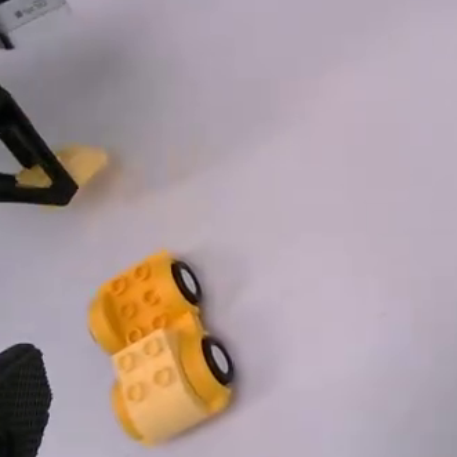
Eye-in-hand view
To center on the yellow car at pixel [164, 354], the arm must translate left.
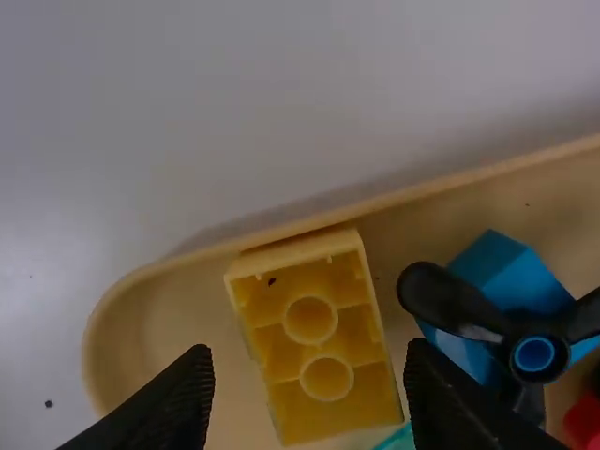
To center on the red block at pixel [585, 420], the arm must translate right.
